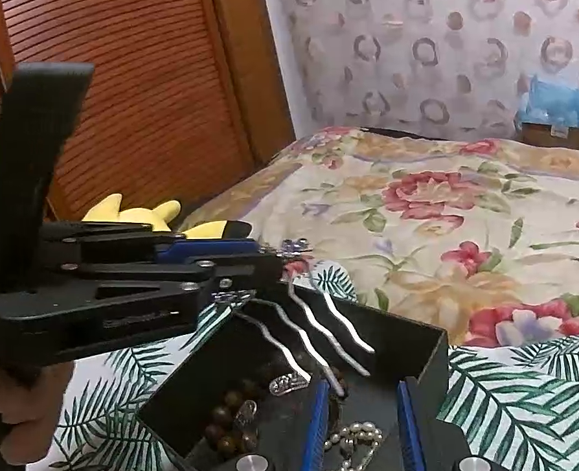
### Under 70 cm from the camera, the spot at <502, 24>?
no

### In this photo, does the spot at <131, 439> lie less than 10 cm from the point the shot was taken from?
no

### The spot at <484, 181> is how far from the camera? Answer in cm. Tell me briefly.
The distance from the camera to the spot at <484, 181> is 99.6 cm.

